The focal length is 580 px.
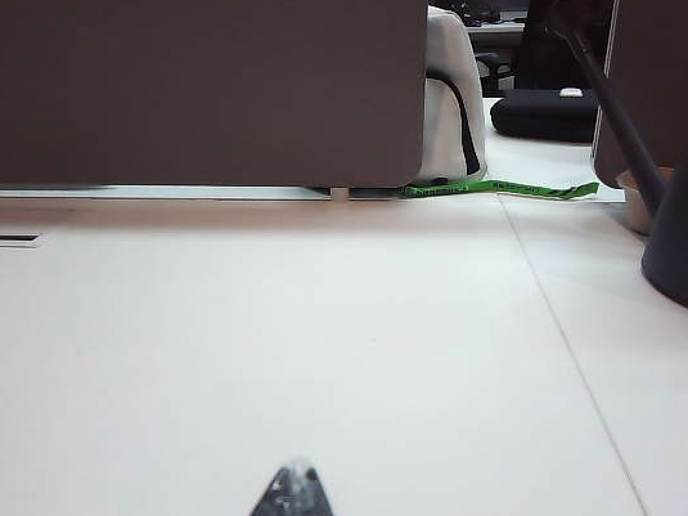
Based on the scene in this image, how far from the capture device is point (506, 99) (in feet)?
3.477

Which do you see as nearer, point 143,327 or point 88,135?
point 143,327

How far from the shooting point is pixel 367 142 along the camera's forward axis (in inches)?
27.26

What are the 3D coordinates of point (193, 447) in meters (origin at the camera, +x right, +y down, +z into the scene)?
(-0.089, 0.112, 0.353)

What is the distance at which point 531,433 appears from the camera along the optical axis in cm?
35.6

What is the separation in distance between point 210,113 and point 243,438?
445 millimetres

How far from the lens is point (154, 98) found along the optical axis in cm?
68.7

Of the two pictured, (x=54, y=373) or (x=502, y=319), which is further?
(x=502, y=319)

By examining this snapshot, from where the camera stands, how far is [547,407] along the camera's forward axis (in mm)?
377

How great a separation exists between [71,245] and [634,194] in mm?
603

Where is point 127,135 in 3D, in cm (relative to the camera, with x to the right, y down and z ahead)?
(-26.2, -14.8, 71.2)

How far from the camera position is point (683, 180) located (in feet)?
1.601

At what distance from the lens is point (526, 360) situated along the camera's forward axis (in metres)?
0.421

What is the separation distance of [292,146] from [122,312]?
298 millimetres

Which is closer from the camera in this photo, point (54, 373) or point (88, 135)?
point (54, 373)

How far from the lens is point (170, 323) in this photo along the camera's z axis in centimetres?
47.9

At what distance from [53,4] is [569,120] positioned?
773mm

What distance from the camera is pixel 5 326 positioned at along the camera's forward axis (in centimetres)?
48.3

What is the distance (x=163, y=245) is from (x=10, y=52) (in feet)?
0.982

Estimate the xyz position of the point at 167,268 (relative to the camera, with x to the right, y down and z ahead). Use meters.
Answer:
(-0.171, 0.010, 0.571)

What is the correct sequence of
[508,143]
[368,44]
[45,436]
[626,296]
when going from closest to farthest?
[45,436] → [626,296] → [368,44] → [508,143]

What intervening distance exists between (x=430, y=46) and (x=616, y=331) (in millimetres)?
423

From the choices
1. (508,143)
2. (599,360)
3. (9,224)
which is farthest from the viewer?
(508,143)
